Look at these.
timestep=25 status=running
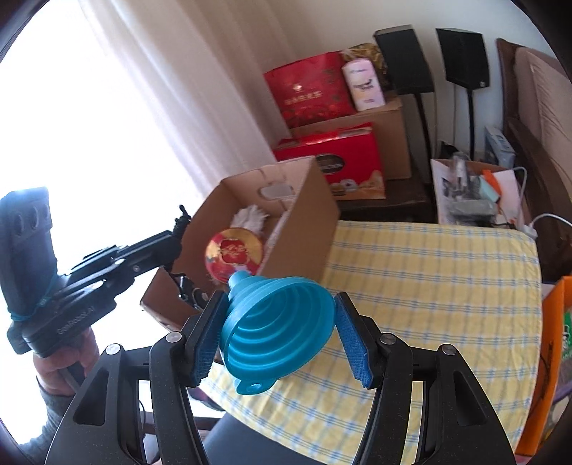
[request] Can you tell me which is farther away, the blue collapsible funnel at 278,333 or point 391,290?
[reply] Point 391,290
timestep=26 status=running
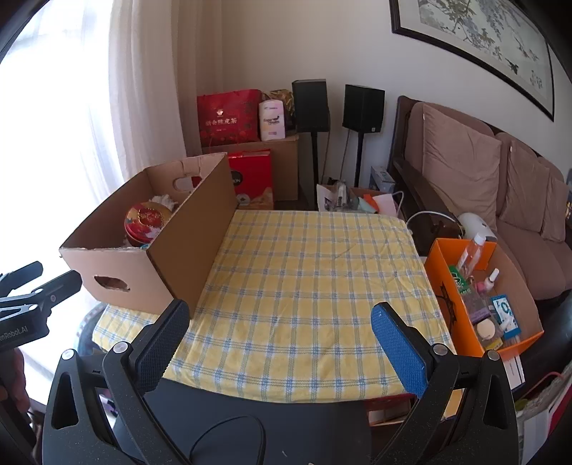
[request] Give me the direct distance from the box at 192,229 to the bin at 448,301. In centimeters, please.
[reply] Roughly 47.1cm
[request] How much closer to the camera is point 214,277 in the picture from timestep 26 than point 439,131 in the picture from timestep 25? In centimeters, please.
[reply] 33.2cm
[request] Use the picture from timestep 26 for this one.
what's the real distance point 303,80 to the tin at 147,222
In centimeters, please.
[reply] Roughly 76.4cm
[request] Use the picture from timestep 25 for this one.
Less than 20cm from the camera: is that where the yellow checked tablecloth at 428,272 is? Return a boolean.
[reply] False
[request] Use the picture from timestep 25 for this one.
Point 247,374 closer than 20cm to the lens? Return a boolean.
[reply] True
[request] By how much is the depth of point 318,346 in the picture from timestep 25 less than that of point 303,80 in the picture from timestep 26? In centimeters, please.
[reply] 59.4cm
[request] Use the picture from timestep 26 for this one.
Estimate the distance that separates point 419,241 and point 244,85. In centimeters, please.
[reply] Roughly 109.4cm
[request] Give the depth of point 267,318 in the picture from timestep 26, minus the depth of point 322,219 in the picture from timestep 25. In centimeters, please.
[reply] -6.4cm
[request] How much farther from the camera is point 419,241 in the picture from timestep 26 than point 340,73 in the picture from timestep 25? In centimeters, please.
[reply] 11.9cm
